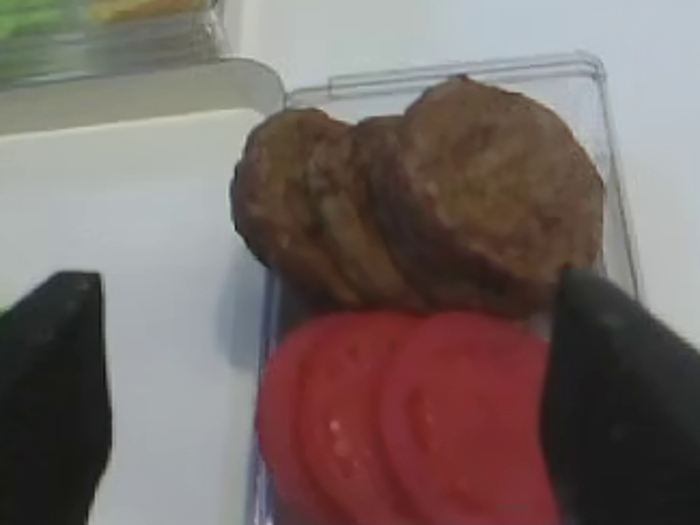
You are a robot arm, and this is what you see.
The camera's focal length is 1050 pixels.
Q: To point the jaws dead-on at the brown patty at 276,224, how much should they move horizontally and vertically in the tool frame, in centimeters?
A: left 1.7 cm and down 10.1 cm
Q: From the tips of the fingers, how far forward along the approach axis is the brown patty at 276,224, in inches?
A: approx. 9.2 in
